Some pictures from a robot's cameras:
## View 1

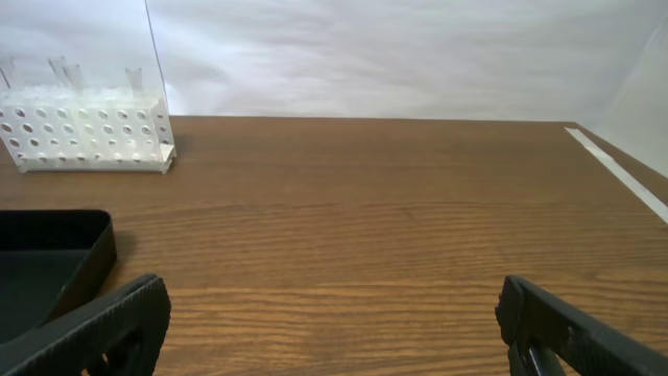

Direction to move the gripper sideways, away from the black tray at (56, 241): right.
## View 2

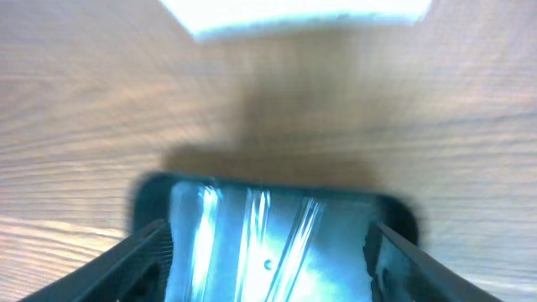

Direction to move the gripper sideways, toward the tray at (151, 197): left.
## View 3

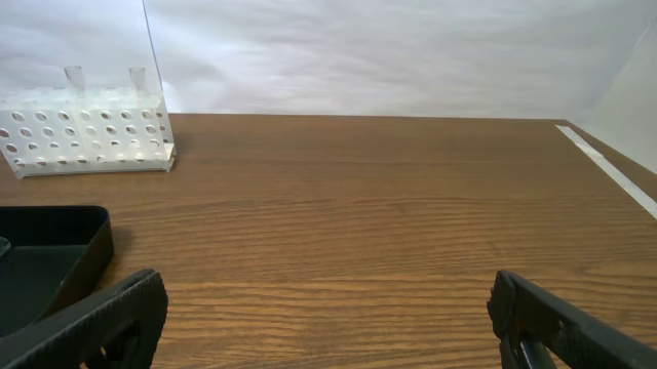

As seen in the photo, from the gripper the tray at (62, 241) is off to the left.
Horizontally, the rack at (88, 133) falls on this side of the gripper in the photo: left
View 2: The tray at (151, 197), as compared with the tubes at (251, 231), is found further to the left in the image.
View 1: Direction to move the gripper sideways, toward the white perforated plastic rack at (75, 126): left.
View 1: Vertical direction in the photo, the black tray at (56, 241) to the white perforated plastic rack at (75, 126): up.
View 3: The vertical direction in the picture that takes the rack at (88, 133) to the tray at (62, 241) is down.
